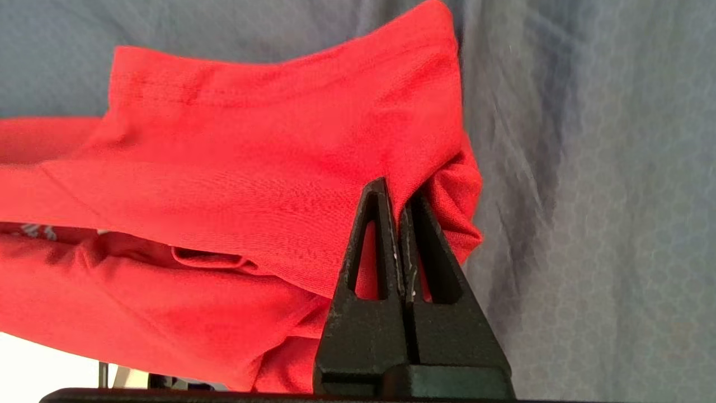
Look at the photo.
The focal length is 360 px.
<question>For this image, determine the depth of point column 673, row 80. No need to be exact. Don't use digits.</question>
<answer>six inches</answer>
<question>I want to know how far point column 476, row 43 is from the camera. No need to be exact. Don't use digits.</question>
<answer>six inches</answer>
<question>Depth reading at point column 50, row 151? No need to be exact. Don't use digits.</question>
<answer>eight inches</answer>
<question>Which of these is closer to the viewer: point column 231, row 21 or point column 530, row 110?</question>
<answer>point column 530, row 110</answer>
